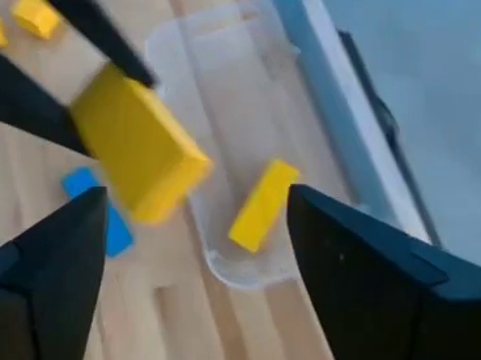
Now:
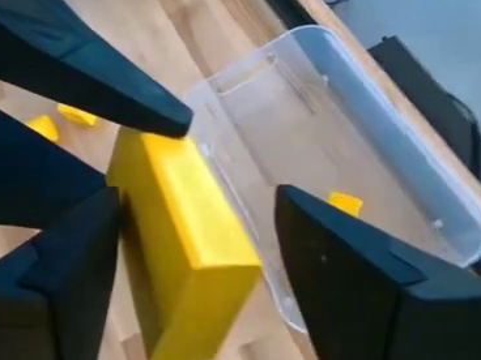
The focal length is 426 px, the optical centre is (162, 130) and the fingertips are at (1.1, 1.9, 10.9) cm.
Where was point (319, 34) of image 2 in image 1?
[299, 1]
